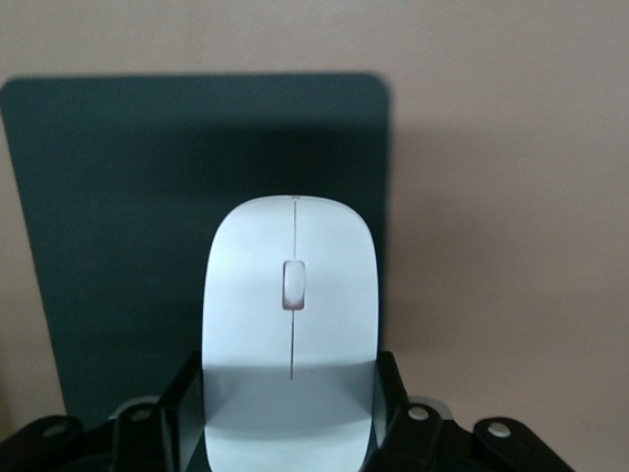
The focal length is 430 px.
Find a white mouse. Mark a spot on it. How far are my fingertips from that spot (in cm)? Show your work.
Where the fingertips would meet: at (290, 373), depth: about 16.4 cm
White mouse: at (290, 299), depth: about 14.2 cm
Forward = object depth - fingertip depth = 14.2 - 16.4 = -2.2 cm
Right of the fingertips: about 0.1 cm
Down from the fingertips: about -3.3 cm
Straight-line distance = sqrt(forward^2 + right^2 + down^2) = sqrt((-2.2)^2 + 0.1^2 + (-3.3)^2) = 4.0 cm
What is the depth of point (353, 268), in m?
0.14
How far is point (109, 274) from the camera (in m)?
0.20
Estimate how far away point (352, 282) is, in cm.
14.4
